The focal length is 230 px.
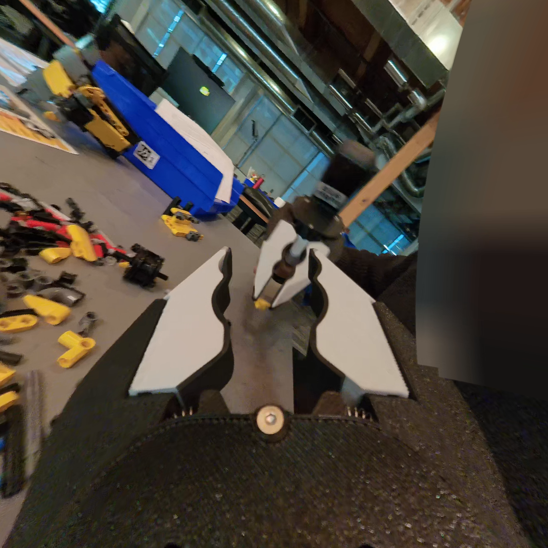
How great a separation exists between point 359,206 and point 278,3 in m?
3.811

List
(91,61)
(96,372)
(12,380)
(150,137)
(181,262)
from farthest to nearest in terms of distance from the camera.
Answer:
1. (150,137)
2. (91,61)
3. (181,262)
4. (12,380)
5. (96,372)

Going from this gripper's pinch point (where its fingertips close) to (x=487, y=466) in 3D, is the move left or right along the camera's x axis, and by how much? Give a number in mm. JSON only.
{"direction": "right", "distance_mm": 45}

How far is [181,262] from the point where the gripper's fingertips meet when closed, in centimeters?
17.8

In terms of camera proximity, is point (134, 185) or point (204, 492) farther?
point (134, 185)

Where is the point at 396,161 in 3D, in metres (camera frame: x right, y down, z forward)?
(1.403, -1.286, 2.632)

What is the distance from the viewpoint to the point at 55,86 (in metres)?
0.291

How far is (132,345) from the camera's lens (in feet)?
0.242

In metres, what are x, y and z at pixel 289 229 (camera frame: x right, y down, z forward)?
(0.017, -0.050, 0.261)

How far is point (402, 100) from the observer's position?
10.675ft

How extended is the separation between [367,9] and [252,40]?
339.6 cm

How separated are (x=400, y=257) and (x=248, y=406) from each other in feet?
1.194

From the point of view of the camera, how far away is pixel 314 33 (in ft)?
12.132

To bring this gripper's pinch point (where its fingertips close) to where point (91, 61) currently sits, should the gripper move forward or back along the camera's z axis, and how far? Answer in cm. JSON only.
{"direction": "forward", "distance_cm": 15.8}

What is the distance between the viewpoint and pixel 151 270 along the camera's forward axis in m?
0.193

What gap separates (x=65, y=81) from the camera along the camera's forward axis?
0.290 m

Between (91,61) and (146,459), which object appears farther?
(91,61)

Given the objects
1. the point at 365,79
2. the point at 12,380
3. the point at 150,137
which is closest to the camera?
the point at 12,380

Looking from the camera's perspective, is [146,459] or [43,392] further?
[43,392]

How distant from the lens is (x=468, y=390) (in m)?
0.176

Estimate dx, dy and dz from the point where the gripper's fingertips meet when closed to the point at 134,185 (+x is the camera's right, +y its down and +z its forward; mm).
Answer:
(-221, -127, 213)

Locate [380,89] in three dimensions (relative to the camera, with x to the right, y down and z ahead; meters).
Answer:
(1.596, -2.770, 3.452)

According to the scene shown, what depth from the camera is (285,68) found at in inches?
171.68

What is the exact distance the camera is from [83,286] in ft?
0.534

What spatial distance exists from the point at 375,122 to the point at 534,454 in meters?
4.854

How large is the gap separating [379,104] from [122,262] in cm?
478.6

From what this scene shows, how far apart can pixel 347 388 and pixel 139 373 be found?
0.059m
